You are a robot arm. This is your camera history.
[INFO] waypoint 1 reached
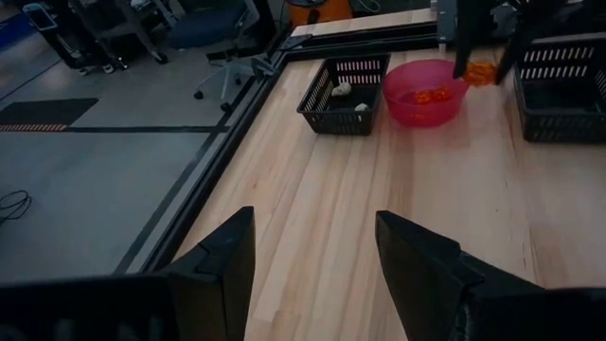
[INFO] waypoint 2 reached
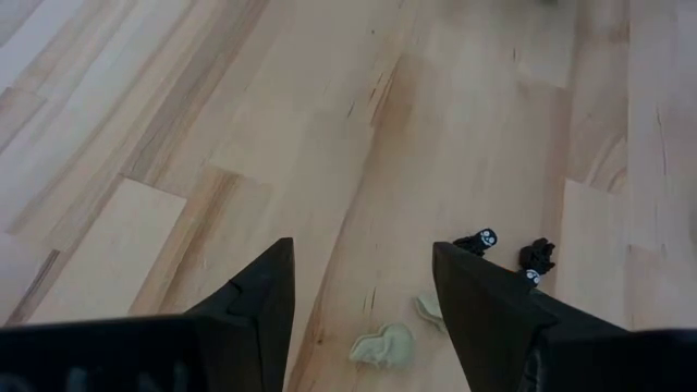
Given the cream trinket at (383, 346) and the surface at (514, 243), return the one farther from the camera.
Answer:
the surface at (514, 243)
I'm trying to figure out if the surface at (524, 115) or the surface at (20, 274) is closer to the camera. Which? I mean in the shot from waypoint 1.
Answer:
the surface at (524, 115)
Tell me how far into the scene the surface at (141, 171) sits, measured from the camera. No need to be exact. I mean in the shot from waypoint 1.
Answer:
80 inches
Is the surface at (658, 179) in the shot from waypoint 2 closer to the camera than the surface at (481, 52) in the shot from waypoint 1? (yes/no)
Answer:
yes
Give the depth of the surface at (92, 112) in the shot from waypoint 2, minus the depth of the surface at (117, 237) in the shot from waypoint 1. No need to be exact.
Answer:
-56 inches
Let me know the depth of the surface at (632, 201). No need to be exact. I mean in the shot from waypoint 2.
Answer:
10 inches
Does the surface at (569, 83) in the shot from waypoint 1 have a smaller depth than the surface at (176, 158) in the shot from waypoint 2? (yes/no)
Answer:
no
